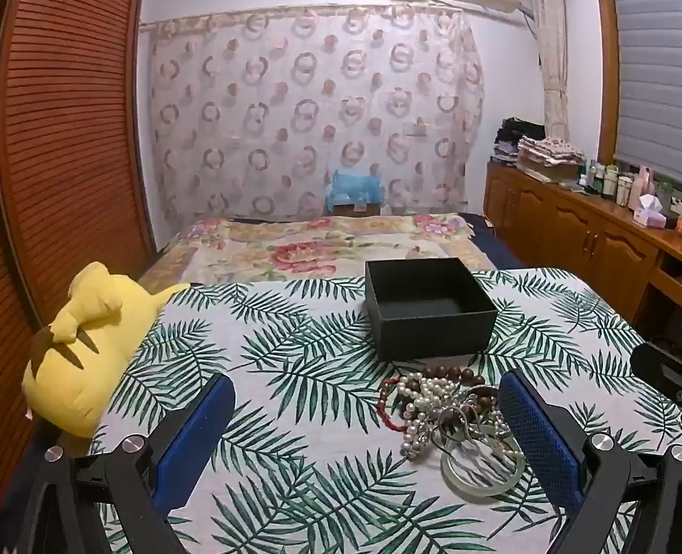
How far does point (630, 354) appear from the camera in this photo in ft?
0.976

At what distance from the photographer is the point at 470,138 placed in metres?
2.028

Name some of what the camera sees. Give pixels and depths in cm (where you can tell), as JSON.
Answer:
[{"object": "leaf-print cloth", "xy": [287, 493], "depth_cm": 20.9}, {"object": "louvred wooden wardrobe", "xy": [64, 133]}, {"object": "pale green bangle", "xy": [481, 476]}, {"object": "floral cover", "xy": [324, 245], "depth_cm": 134.9}, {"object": "yellow plush toy", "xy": [81, 350]}, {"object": "red cord bracelet", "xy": [387, 401]}]

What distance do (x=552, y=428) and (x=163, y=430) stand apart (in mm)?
107

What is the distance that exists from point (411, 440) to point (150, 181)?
2425 mm

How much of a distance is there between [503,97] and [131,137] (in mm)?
2309

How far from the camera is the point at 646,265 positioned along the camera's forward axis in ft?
2.855

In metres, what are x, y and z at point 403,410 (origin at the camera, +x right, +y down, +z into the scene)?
(0.056, 0.123, 0.279)

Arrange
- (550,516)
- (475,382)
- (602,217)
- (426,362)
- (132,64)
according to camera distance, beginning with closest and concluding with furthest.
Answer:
(550,516), (475,382), (426,362), (132,64), (602,217)

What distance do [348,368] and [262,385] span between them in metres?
0.091

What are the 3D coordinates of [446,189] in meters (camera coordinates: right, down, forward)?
(0.745, -0.628, 2.182)

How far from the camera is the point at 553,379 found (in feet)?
0.950

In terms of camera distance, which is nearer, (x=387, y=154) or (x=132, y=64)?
(x=132, y=64)

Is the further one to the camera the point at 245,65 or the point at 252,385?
the point at 245,65

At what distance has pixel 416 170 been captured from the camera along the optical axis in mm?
2134

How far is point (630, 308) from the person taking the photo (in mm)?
963

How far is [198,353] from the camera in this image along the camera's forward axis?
352mm

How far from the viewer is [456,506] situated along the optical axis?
190 millimetres
